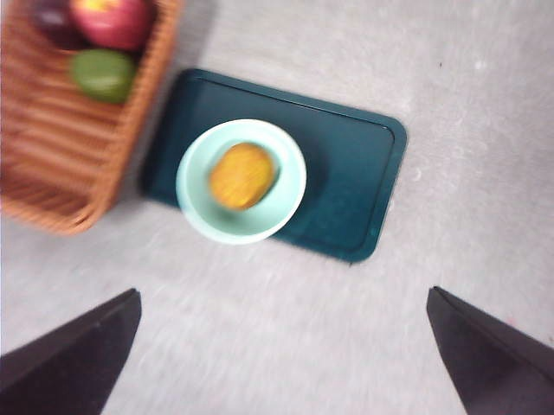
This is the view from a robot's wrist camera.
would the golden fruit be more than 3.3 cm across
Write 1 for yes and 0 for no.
1
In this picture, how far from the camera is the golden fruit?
Close to 40.2 cm.
